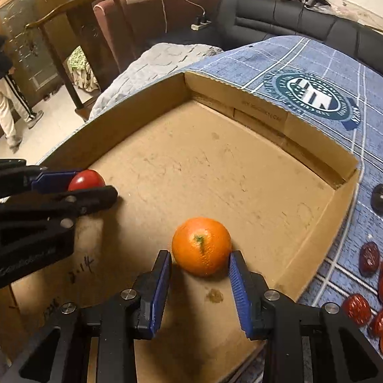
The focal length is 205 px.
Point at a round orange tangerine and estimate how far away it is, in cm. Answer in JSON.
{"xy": [202, 246], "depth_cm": 10.7}
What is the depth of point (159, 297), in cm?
7.9
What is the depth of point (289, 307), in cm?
6.5
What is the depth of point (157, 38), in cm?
99.3
